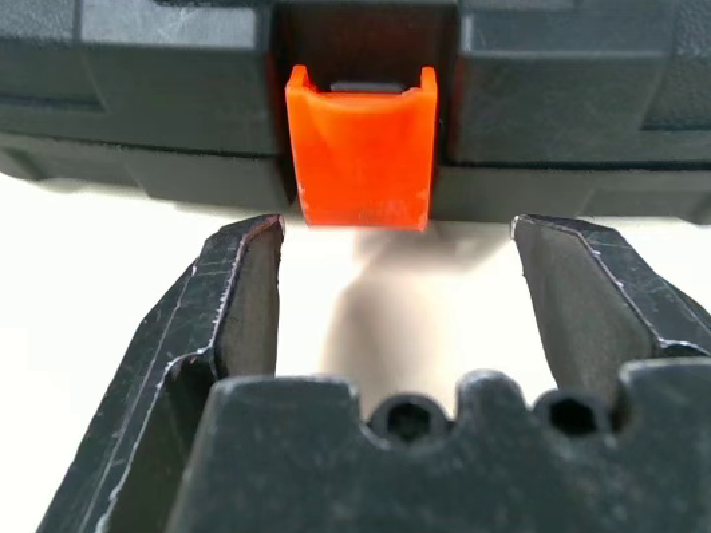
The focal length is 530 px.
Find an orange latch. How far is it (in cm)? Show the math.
Location: (356, 139)
Endpoints: (290, 147), (433, 148)
Apparent size = √((433 − 290)² + (148 − 147)²) = 143 px
Physical size ≈ 2.6 cm
Distance from the camera = focal length × physical size ÷ apparent size = 530 × 2.6 ÷ 143 = 9.6 cm
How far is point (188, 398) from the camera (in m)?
0.060
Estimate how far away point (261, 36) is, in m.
0.091
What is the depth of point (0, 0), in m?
0.097
